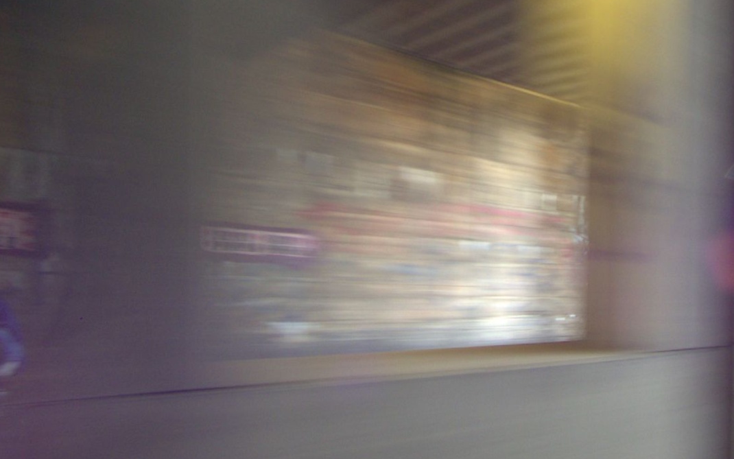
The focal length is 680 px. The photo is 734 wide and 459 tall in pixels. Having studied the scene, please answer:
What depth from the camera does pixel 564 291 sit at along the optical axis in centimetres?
322

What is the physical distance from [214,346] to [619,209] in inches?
249

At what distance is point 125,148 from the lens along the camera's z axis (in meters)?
7.98

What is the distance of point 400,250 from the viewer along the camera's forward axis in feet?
32.8

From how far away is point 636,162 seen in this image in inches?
115

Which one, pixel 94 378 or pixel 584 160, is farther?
pixel 94 378

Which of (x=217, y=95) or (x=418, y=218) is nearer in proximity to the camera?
(x=217, y=95)

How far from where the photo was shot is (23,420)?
6.44 m

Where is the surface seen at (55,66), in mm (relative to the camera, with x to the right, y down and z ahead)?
(-705, -352, 1696)

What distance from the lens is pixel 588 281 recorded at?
10.2 feet

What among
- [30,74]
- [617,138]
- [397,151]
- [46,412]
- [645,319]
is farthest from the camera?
[397,151]

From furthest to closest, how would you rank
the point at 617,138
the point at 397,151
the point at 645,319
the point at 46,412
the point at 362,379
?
the point at 397,151, the point at 362,379, the point at 46,412, the point at 617,138, the point at 645,319

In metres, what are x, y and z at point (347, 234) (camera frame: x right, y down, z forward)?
(-0.25, 0.07, 9.53)

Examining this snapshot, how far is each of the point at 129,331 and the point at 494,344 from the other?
19.4ft

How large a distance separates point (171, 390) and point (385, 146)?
4.32 m

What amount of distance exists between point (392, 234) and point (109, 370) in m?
4.13

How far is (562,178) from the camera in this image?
3267 mm

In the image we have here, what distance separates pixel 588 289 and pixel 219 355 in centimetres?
612

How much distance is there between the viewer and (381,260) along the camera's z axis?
9820 mm

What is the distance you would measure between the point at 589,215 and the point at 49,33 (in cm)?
231

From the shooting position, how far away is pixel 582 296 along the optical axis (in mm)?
3132

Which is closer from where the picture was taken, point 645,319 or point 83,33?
point 83,33

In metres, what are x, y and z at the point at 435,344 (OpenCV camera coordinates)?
(0.28, 0.46, 2.79)
